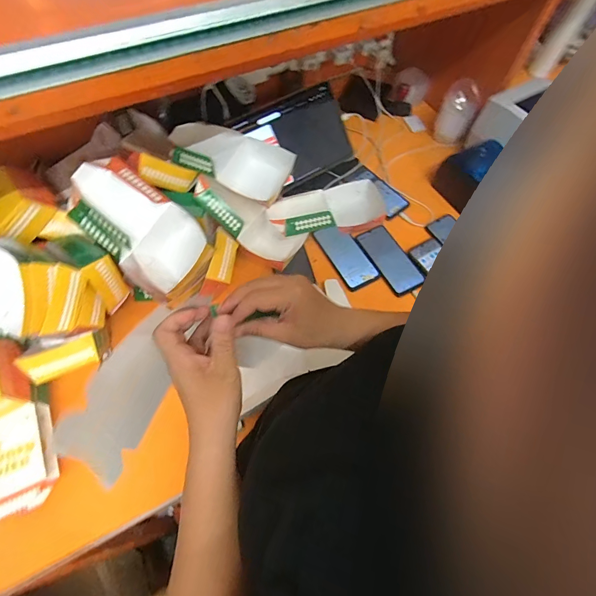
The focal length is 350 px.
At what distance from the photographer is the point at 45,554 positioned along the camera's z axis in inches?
20.11

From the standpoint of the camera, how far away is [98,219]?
1.829 feet

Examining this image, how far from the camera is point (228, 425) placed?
12.69 inches

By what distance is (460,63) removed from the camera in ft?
3.295

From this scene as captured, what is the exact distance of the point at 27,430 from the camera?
0.531 meters

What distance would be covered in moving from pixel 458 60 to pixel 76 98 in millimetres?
1039

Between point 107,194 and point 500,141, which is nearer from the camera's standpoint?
point 107,194

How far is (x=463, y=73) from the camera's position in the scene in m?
1.054

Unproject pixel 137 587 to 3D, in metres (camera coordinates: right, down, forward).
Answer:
(-0.406, 0.733, 0.912)

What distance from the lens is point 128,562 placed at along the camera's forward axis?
0.954 m

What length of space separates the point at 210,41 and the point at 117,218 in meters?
0.312

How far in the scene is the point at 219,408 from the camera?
320 mm

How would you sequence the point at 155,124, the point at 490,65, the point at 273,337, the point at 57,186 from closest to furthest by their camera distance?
the point at 273,337, the point at 57,186, the point at 155,124, the point at 490,65

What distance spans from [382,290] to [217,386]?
1.521 ft

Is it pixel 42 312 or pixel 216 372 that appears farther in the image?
pixel 42 312

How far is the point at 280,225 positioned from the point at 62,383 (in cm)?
46.3

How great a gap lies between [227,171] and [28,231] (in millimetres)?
343

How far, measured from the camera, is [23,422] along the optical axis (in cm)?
53.3

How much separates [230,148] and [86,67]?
302 millimetres

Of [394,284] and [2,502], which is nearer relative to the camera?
[2,502]

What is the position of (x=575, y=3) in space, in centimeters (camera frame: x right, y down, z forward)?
(71.9, -76.2, 88.7)

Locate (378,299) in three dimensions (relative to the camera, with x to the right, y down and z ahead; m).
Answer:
(0.160, 0.003, 0.695)

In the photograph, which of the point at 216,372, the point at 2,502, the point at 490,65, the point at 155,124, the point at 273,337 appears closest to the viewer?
the point at 216,372
